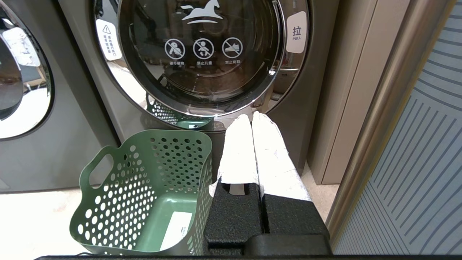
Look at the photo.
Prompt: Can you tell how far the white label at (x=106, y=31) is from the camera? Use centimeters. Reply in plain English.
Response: Close to 57 centimeters.

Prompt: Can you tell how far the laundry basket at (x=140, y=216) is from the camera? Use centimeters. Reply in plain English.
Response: Close to 78 centimeters.

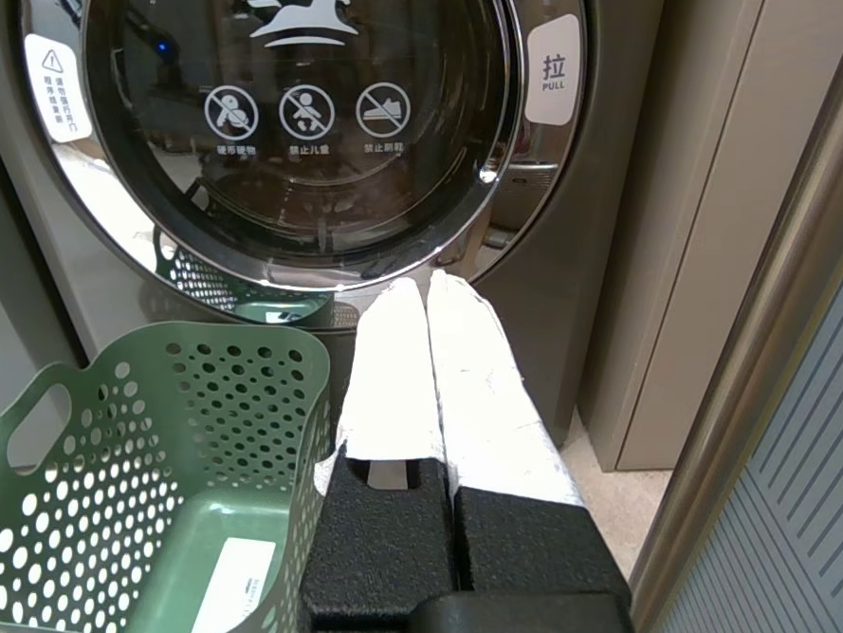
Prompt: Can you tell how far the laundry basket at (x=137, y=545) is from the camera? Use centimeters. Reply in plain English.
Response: Close to 78 centimeters.

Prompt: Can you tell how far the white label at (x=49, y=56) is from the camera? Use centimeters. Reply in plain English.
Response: Close to 57 centimeters.

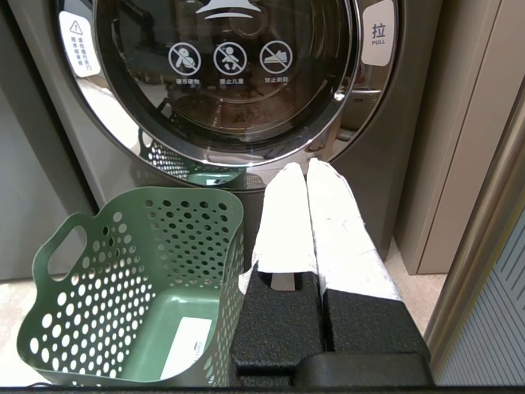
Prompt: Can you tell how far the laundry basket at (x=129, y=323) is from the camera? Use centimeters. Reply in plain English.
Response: Close to 78 centimeters.

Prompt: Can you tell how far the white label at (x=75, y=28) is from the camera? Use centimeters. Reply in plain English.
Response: Close to 57 centimeters.

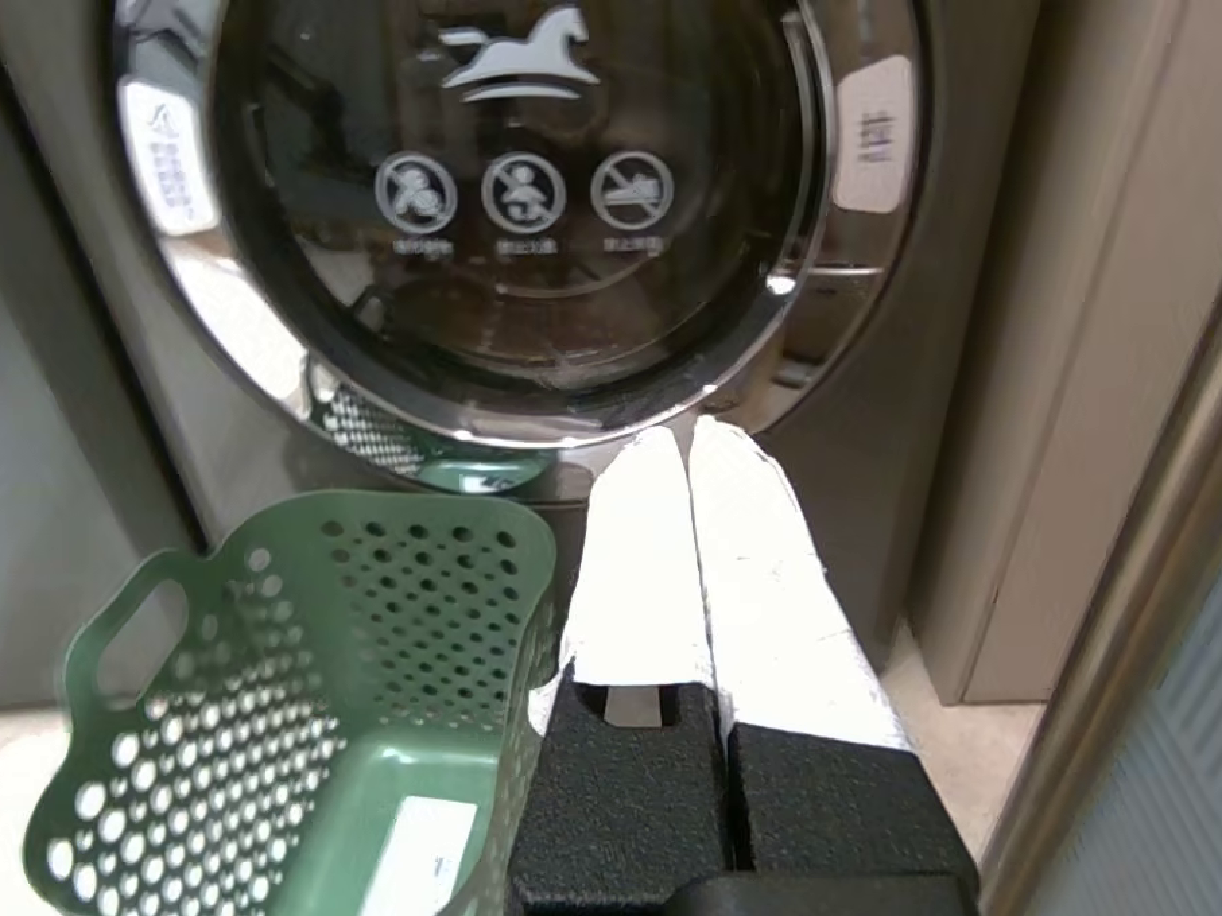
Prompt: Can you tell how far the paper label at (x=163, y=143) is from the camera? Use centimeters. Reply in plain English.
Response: Close to 58 centimeters.

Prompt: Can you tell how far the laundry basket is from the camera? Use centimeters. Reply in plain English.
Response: Close to 78 centimeters.

